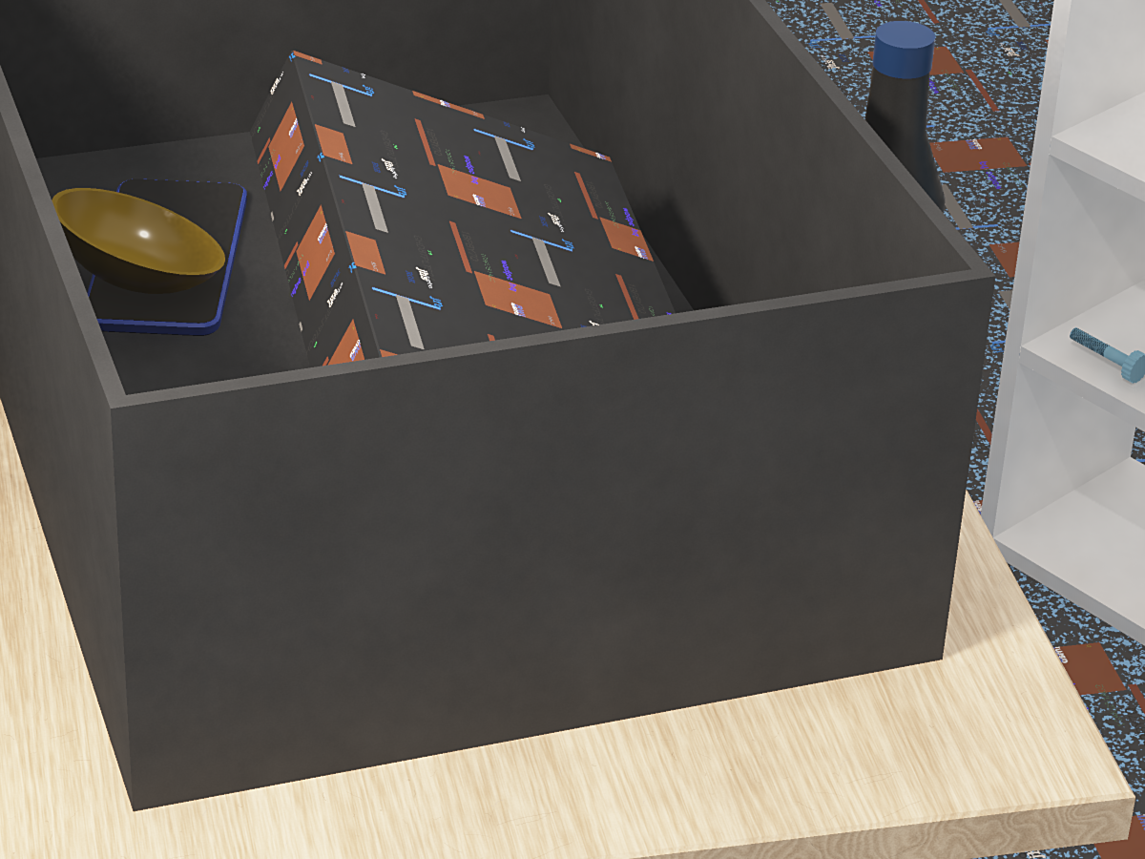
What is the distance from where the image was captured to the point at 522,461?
1336mm

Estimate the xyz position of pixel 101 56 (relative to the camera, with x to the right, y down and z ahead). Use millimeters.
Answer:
(-282, -223, 1827)

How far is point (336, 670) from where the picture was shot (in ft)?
4.490

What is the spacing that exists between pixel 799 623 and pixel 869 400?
4.95 inches

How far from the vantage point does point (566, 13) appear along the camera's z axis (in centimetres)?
188.2

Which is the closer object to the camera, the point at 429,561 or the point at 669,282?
the point at 429,561

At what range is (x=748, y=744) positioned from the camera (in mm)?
1431

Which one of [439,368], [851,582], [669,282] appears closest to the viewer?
[439,368]

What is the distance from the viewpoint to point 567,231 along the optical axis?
157.2 centimetres

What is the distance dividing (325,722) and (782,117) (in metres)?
0.406

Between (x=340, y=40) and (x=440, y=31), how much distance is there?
0.211ft

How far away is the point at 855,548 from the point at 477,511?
0.195 meters

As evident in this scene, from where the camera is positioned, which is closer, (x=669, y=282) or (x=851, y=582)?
(x=851, y=582)

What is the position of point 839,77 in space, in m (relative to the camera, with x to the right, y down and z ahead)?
(0.326, -0.430, 3.734)

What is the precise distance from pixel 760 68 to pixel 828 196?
0.099 m

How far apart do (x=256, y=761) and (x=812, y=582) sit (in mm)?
272

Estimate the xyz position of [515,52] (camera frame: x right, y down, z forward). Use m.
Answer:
(-0.036, -0.237, 1.918)

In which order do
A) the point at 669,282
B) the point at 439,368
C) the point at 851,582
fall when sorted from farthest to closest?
1. the point at 669,282
2. the point at 851,582
3. the point at 439,368

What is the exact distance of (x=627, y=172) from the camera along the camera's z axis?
1.815m

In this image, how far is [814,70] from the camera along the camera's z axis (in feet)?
4.988

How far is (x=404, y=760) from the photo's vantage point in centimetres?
141.2

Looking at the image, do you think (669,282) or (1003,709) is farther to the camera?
(669,282)

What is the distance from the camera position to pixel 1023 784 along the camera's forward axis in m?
1.416
